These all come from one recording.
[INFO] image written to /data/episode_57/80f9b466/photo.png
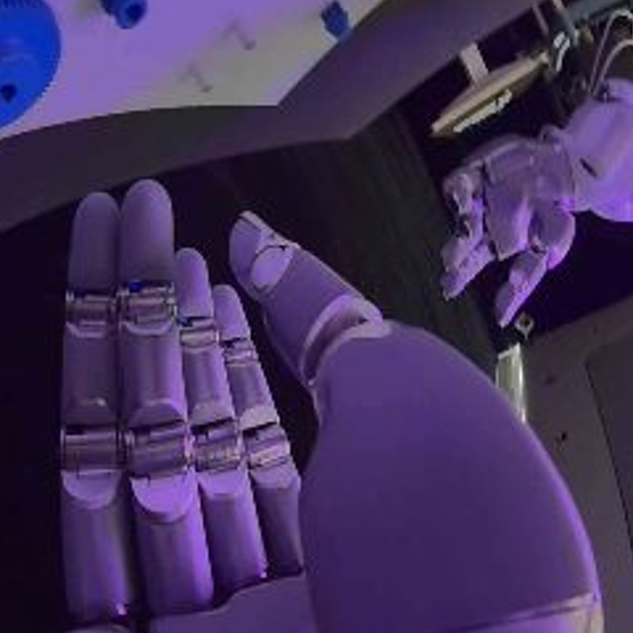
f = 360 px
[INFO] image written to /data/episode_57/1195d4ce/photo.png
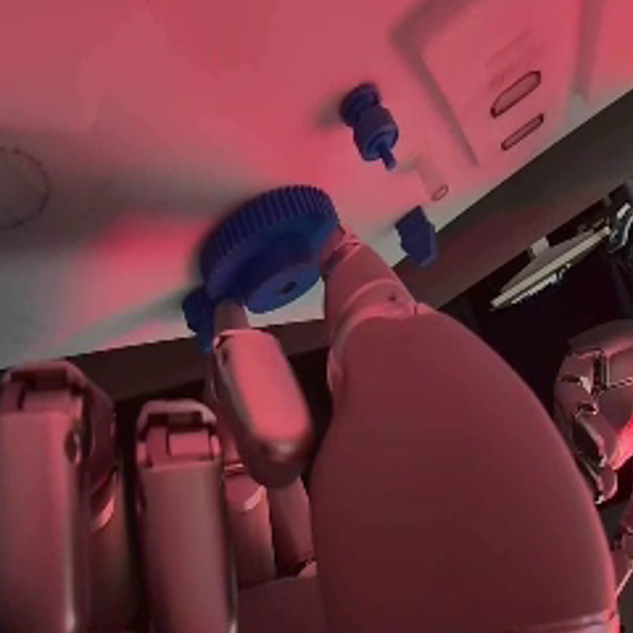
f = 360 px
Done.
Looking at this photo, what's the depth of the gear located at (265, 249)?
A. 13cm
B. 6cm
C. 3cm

A. 13cm

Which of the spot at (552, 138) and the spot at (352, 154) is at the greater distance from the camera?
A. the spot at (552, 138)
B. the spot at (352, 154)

A. the spot at (552, 138)

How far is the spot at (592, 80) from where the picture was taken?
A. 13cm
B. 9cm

A. 13cm

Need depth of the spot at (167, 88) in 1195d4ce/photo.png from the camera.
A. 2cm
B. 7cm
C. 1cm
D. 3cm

B. 7cm

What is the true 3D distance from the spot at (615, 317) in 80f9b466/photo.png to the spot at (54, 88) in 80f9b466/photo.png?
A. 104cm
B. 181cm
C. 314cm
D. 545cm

C. 314cm

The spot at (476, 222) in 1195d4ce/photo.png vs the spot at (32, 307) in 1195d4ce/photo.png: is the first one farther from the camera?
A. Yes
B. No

A. Yes

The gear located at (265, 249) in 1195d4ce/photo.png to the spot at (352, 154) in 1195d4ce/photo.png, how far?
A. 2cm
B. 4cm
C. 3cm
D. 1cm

B. 4cm

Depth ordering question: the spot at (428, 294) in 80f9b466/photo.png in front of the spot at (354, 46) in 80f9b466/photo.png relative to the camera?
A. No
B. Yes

A. No

